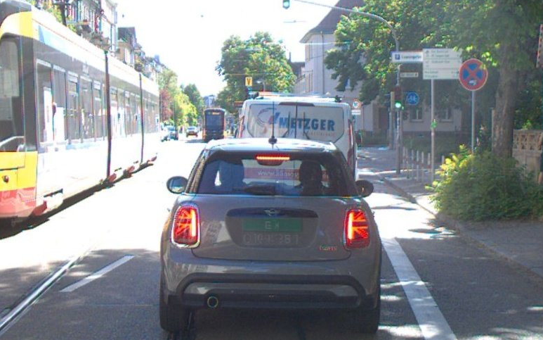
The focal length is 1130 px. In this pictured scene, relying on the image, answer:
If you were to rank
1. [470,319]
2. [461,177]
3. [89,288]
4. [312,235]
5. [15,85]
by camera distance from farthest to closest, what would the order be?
[461,177]
[15,85]
[89,288]
[470,319]
[312,235]

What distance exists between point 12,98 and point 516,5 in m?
9.15

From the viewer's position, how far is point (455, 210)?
66.9 feet

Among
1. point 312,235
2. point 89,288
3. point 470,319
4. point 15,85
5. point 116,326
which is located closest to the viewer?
point 312,235

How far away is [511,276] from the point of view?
12.7m

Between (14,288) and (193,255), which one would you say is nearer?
(193,255)

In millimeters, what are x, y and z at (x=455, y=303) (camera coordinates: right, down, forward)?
(1714, 1179, 10583)

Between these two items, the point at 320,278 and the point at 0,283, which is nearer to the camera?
the point at 320,278

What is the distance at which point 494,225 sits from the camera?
63.2 feet

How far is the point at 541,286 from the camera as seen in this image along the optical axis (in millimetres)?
11905

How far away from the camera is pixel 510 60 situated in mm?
20881

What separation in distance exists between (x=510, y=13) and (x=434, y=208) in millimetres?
5362

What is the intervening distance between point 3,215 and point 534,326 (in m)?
9.30

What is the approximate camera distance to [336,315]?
926 centimetres

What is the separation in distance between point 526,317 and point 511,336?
1.26 metres

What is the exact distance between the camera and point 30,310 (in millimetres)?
9716

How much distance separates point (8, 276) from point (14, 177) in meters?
4.37

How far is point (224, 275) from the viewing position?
8234mm

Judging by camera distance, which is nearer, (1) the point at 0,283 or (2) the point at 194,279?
(2) the point at 194,279

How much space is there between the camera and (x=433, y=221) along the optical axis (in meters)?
20.6

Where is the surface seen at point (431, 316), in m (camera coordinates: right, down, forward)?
(1.35, 1.18, 9.61)

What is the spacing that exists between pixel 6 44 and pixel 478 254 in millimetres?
7037

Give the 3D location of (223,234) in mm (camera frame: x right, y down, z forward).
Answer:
(-349, 444, 8336)
